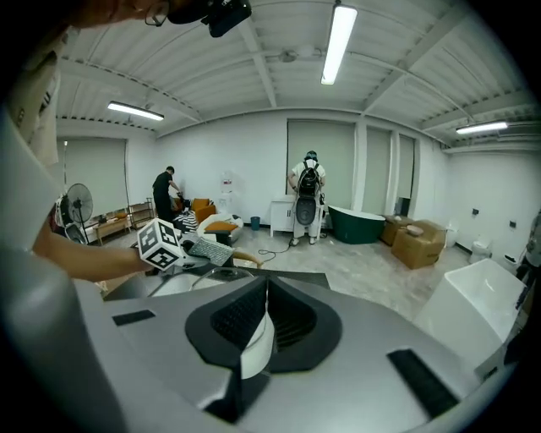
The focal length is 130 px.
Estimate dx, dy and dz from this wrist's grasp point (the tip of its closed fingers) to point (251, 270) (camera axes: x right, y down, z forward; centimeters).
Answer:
(-7.1, 17.9, 40.8)

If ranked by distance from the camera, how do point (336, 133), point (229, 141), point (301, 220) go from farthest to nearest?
point (229, 141)
point (336, 133)
point (301, 220)

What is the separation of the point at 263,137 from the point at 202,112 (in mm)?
1787

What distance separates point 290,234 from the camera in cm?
273.2

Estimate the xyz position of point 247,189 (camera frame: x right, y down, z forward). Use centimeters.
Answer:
(-54.2, -61.0, 301.1)

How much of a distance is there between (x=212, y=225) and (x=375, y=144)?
159.72 inches

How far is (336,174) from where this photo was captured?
2675 millimetres

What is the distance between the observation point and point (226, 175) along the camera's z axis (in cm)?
274.8

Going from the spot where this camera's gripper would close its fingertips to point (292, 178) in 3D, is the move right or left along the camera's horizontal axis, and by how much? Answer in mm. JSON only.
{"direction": "right", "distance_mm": 396}

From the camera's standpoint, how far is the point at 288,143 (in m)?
2.678

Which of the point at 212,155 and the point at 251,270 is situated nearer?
the point at 251,270

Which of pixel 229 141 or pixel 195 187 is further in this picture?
pixel 195 187

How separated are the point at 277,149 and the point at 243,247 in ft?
7.191

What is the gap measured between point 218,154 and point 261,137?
1158mm

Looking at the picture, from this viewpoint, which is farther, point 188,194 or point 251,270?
point 188,194

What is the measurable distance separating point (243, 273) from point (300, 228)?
182.5 cm

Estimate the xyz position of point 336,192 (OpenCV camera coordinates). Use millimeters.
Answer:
(1567, -536, 2776)

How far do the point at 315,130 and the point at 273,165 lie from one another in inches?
50.07

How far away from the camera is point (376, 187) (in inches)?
98.40

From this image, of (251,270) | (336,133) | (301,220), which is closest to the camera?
(251,270)

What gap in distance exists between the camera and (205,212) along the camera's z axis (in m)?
2.899

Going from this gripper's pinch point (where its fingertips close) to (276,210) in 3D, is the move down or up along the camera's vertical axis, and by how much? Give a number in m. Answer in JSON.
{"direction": "up", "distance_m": 0.152}

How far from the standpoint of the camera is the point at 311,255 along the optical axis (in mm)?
1970

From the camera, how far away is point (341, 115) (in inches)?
86.66

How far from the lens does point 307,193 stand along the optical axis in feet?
6.571

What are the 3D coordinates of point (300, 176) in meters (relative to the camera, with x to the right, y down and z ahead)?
(0.480, -0.611, 1.933)

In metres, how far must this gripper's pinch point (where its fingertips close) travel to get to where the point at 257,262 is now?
0.660
